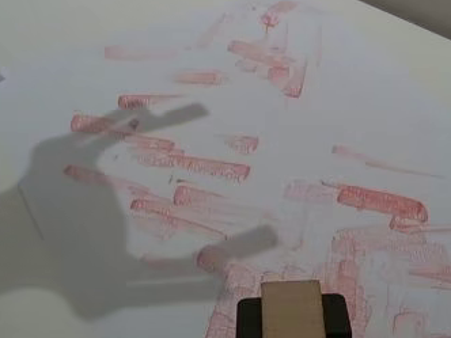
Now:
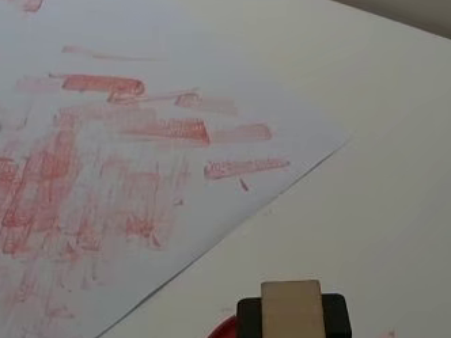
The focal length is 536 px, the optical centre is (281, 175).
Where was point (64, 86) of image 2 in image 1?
[339, 199]
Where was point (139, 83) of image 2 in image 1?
[420, 206]
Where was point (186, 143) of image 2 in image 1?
out of view
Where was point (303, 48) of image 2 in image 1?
out of view
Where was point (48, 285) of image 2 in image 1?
out of view
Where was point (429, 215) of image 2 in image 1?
out of view
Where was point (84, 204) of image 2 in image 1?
out of view
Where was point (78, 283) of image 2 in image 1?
out of view
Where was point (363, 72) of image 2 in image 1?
out of view
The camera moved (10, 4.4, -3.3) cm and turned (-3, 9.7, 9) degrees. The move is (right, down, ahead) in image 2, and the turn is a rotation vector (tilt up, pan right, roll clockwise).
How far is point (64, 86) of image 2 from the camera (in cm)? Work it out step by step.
Same point in image 1: (339, 199)
Lens distortion: small
Corrected for the turn = (339, 199) rotated by (3, -9.7, -9) degrees = (249, 169)
Disparity in x = 249 − 64 = 185 px
Pixels from centre = 249 − 281 = -32 px
Depth = (focal length × move right − pixels from centre × move ahead) ÷ disparity = (536 × 10 − (-32) × (-3.3)) ÷ 185 = (5360 − 105.6) ÷ 185 = 5254.4 ÷ 185 = 28.4 cm
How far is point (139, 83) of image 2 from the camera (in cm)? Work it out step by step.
Same point in image 1: (420, 206)
Lens distortion: small
Corrected for the turn = (420, 206) rotated by (3, -9.7, -9) degrees = (327, 163)
Disparity in x = 327 − 139 = 188 px
Pixels from centre = 327 − 281 = 46 px
Depth = (focal length × move right − pixels from centre × move ahead) ÷ disparity = (536 × 10 − 46 × (-3.3)) ÷ 188 = (5360 − (-151.8)) ÷ 188 = 5511.8 ÷ 188 = 29.3 cm
